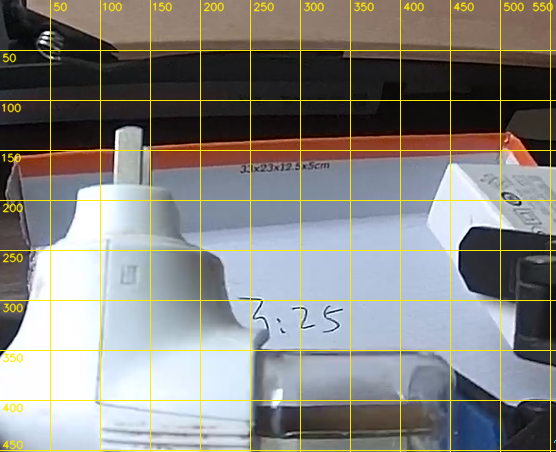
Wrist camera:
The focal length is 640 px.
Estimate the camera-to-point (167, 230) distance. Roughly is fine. 12cm
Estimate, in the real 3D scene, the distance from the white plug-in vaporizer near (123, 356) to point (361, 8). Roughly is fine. 19cm
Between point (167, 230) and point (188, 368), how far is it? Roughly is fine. 3cm
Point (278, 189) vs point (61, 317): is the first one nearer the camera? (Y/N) N
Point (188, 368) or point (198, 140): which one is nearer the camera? Point (188, 368)
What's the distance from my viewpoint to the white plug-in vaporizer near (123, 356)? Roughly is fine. 11cm
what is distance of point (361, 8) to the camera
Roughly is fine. 25cm
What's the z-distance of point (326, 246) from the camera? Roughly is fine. 29cm
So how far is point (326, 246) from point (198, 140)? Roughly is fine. 9cm
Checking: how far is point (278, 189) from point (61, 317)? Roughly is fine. 17cm
